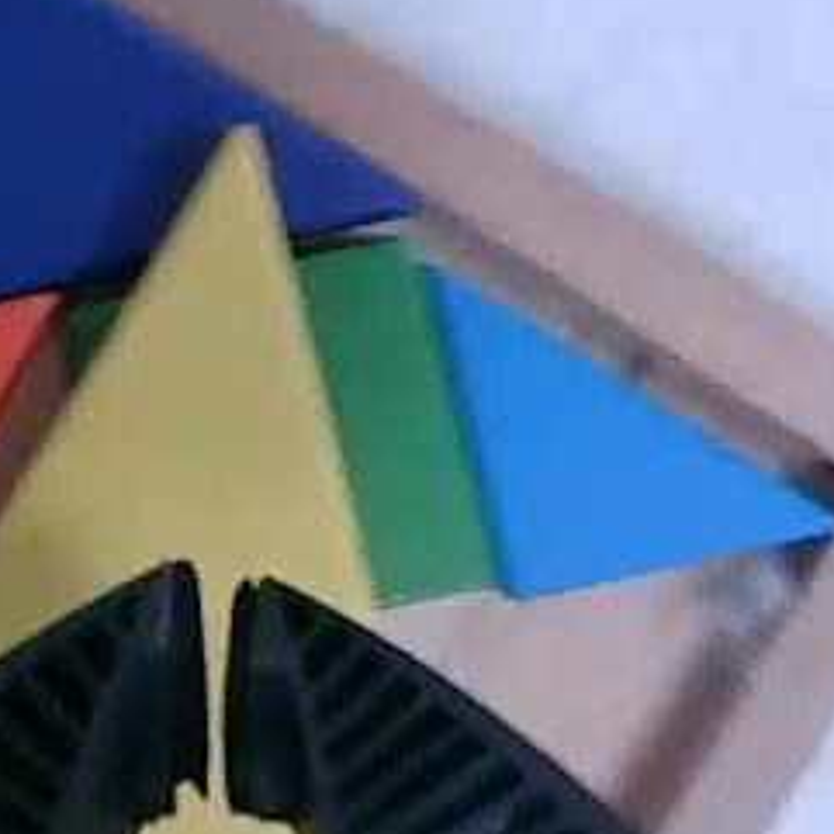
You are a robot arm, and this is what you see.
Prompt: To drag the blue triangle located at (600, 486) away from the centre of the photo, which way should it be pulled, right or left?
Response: right

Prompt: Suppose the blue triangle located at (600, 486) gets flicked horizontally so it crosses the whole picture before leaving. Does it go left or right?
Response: left

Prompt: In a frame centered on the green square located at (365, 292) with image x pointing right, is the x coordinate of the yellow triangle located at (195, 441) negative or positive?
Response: negative

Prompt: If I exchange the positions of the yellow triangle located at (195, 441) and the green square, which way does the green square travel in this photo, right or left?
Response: left

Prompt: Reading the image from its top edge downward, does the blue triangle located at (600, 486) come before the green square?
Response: no

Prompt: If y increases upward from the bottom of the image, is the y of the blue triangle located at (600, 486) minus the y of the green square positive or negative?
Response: negative

